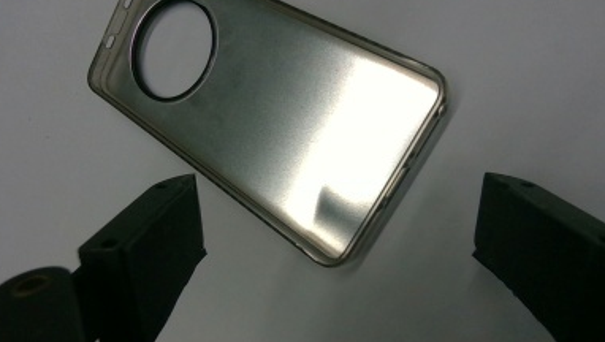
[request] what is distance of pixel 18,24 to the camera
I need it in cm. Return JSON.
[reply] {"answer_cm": 25.0}
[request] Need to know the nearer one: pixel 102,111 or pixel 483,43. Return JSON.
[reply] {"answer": "pixel 483,43"}
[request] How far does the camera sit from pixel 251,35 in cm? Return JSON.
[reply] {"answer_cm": 16.1}
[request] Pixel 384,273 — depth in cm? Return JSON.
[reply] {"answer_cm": 12.8}
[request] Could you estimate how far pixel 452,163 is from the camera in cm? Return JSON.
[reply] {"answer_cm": 12.1}
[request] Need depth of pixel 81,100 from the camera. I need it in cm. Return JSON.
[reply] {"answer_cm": 21.2}
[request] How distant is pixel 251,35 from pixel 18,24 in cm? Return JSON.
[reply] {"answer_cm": 20.6}
